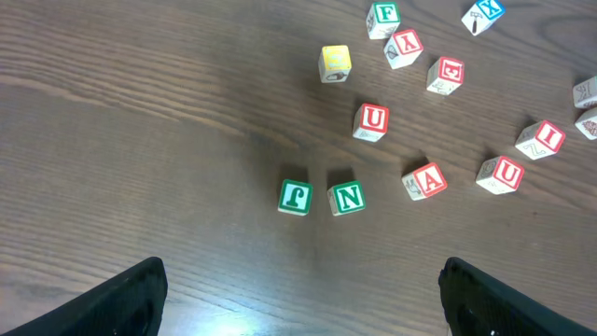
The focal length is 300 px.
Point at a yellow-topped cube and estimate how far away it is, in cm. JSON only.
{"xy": [334, 62], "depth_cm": 34.6}
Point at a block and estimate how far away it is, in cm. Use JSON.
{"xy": [542, 138], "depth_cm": 34.6}
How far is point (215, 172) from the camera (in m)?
0.333
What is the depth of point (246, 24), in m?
0.379
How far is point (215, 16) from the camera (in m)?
0.378
